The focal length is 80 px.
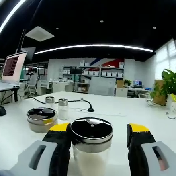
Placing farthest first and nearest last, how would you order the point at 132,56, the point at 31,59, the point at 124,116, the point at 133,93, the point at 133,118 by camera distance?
1. the point at 132,56
2. the point at 133,93
3. the point at 31,59
4. the point at 124,116
5. the point at 133,118

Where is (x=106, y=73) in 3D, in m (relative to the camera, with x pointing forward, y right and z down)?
(4.941, 1.108, -0.907)

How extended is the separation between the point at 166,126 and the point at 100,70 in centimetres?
499.9

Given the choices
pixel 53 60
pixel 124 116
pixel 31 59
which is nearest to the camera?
pixel 124 116

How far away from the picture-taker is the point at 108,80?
142.2 cm

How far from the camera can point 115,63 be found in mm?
4909

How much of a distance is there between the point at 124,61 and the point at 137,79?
1.321m

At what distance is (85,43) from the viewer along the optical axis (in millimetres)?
3642

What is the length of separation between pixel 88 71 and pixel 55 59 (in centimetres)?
245.6

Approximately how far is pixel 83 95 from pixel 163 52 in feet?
12.001

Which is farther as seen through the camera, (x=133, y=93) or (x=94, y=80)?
(x=133, y=93)

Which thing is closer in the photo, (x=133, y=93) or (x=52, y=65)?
(x=133, y=93)

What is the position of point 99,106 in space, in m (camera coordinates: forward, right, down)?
(0.576, 0.078, 0.133)

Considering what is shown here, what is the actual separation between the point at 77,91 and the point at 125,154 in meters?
5.191

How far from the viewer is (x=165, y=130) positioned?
0.199m

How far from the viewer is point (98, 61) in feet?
17.177

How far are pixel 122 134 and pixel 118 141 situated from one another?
0.148 feet

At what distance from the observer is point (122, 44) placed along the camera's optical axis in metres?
3.112

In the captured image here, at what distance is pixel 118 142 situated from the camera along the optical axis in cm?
20.4

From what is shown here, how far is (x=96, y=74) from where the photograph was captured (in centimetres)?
515.1

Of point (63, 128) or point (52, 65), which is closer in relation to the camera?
point (63, 128)

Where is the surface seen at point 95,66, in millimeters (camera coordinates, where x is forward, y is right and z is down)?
(5175, 447, -1318)

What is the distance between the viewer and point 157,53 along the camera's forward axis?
2672 millimetres
